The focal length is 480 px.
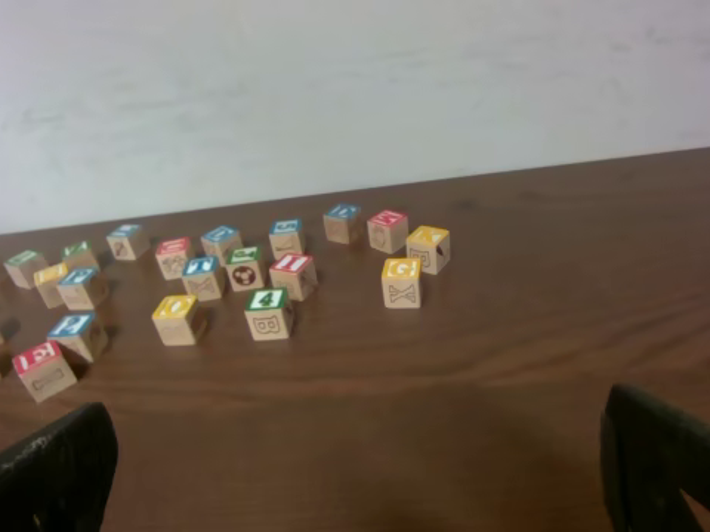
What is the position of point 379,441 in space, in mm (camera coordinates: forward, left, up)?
(293, -15, -107)

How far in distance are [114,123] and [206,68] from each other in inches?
5.44

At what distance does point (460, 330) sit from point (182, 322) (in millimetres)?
219

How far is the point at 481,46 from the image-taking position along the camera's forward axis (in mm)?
538

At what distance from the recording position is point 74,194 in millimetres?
630

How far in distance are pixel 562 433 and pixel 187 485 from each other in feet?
0.73

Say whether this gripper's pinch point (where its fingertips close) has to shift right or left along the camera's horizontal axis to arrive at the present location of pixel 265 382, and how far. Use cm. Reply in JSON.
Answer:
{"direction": "left", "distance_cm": 6.3}

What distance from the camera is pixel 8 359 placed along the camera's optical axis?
1.347ft

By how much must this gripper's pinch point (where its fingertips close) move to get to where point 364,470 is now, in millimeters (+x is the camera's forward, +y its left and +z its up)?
(182, -7, -84)

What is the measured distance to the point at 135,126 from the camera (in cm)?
58.3

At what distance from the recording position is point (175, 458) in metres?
0.30

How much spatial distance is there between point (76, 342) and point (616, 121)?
622 mm

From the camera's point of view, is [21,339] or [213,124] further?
[213,124]

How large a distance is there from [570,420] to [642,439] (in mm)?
228

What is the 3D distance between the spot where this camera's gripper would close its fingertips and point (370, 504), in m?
0.19

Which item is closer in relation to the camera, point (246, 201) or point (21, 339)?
point (21, 339)

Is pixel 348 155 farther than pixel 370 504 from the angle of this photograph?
Yes

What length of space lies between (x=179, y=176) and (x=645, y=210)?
0.54 m

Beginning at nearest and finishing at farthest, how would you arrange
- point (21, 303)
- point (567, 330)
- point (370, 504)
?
point (370, 504), point (567, 330), point (21, 303)

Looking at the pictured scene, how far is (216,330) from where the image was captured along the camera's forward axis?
408 mm

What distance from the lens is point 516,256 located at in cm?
44.5

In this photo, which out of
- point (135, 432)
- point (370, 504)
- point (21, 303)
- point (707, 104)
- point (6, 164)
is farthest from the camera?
point (6, 164)

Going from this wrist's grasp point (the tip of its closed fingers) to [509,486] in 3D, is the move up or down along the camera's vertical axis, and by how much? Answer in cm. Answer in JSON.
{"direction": "down", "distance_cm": 8.4}

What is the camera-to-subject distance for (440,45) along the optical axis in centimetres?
53.8

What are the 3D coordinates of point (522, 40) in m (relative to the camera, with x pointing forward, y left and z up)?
(0.535, -0.188, 0.252)

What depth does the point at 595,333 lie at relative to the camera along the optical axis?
1.137ft

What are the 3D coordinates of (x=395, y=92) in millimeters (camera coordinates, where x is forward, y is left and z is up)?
(563, -48, 204)
